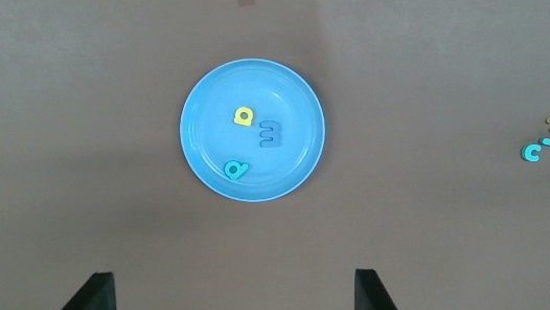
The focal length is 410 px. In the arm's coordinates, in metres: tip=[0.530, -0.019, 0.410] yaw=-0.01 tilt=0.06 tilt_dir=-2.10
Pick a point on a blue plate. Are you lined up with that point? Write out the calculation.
Blue plate: at (296, 102)
Spot straight below the gripper: (264, 127)
Gap right in the image: about 0.045 m
Gap up in the image: about 0.034 m
Image right, in the arm's axes = (cos(yaw), sin(yaw)) = (cos(-0.01), sin(-0.01)) = (1.000, -0.010)
Image up, in the arm's axes = (-sin(yaw), cos(yaw)) = (0.010, 1.000)
Move = gap right * image right + gap up * image up = 0.045 * (1.000, -0.010) + 0.034 * (0.010, 1.000) = (0.045, 0.034) m
New position = tip + move = (0.530, -0.019) + (0.045, 0.034) = (0.575, 0.015) m
Distance to move = sqrt(0.045^2 + 0.034^2) = 0.056 m
Lined up (within 0.02 m)? 0.056 >= 0.02, so no
